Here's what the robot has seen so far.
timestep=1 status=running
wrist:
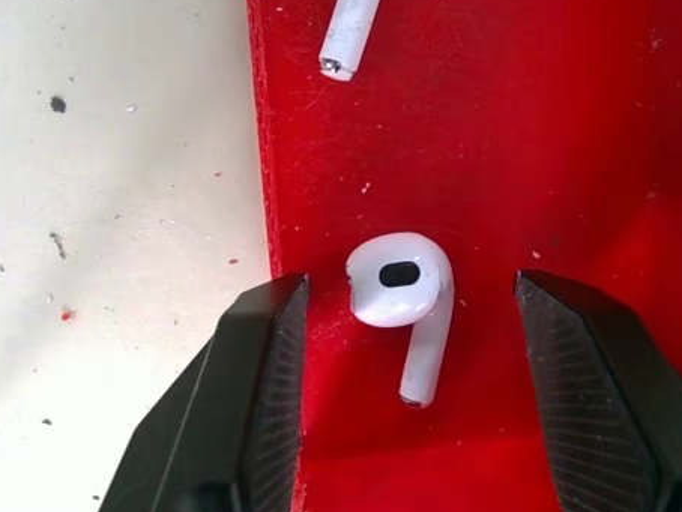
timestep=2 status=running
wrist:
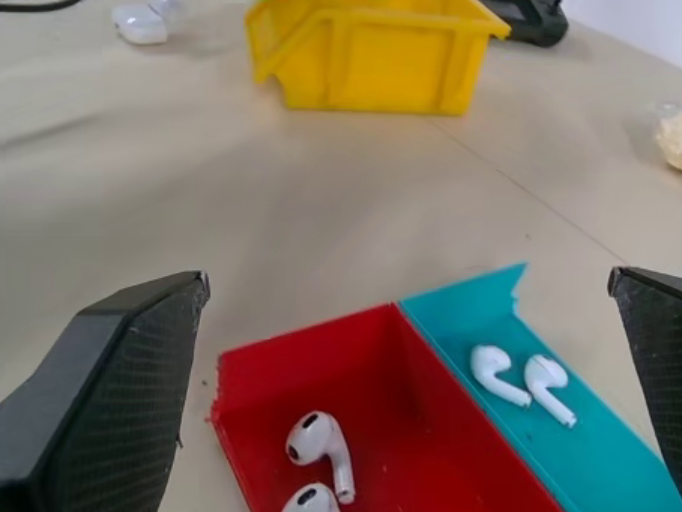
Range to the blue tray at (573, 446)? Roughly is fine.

The depth is 0.24 m.

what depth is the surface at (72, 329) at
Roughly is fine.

0.08 m or so.

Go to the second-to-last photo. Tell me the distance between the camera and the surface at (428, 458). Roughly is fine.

Depth: 0.11 m.

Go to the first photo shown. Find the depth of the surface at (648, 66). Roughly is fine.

The surface at (648, 66) sits about 0.10 m away.

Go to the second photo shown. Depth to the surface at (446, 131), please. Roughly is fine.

Its depth is about 0.46 m.

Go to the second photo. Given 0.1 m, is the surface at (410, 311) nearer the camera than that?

no

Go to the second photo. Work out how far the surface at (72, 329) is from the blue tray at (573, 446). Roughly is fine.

They're about 0.22 m apart.

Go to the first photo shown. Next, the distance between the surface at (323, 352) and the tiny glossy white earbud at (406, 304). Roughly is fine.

The distance is about 0.02 m.

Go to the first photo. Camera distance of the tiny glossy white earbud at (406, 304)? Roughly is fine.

Estimated at 0.10 m.

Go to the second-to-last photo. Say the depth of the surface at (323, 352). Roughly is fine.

Looks like 0.11 m.

